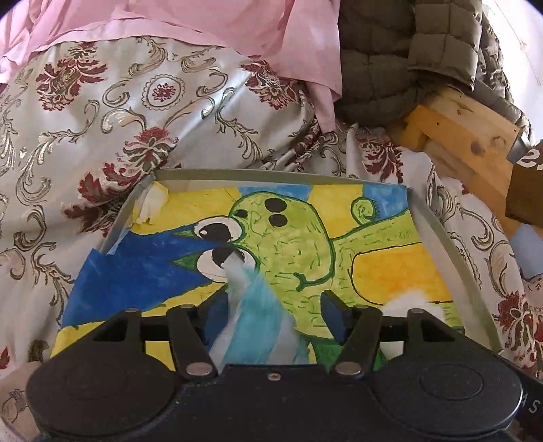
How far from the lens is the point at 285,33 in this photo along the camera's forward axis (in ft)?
1.317

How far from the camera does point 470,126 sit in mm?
334

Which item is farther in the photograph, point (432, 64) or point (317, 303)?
point (432, 64)

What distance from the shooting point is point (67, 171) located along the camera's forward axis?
217mm

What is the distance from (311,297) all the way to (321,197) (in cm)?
13.4

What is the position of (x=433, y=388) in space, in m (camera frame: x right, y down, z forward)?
(0.040, 0.038, 0.045)

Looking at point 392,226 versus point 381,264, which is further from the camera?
point 392,226

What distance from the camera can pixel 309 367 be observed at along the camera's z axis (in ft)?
0.203

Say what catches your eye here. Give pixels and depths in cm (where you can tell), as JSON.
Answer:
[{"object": "olive quilted jacket", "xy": [407, 51]}, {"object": "shallow grey box", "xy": [272, 174], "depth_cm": 30.4}, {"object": "blue-and-white cloth strip", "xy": [251, 306], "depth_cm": 19.8}, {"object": "floral bedspread", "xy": [102, 136], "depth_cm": 24.9}, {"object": "green cartoon creature", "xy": [373, 265], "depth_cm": 25.0}, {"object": "white wad", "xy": [413, 313], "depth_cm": 8.9}]

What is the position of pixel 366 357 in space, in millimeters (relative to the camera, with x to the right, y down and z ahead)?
(27, 36, 65)

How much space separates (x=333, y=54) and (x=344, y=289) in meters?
0.454

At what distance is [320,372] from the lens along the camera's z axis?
0.060 meters

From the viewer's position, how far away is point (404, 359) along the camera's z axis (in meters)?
0.059

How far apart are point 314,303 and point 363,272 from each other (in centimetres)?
6.6

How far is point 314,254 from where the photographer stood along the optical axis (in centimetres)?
25.5

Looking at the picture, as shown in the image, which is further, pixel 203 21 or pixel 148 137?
pixel 203 21

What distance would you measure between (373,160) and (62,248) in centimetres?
45.6

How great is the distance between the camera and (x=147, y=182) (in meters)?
0.263
